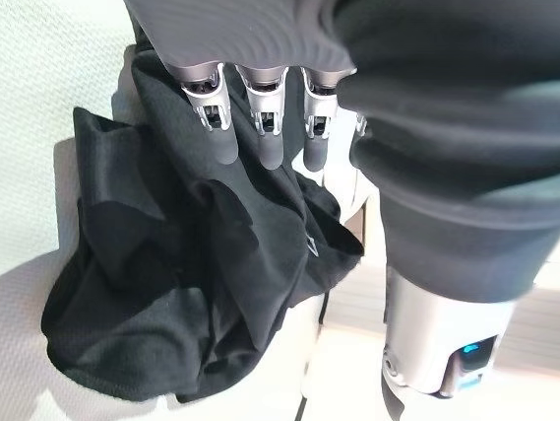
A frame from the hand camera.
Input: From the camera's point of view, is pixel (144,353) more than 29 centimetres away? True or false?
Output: False
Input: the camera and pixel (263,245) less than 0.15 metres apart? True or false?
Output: False
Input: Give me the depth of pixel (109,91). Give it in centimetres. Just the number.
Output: 20.3
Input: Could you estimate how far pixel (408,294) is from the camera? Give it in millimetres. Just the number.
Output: 67
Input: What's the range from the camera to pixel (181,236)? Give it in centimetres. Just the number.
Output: 23.2
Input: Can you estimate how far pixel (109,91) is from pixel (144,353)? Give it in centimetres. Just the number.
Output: 17.5
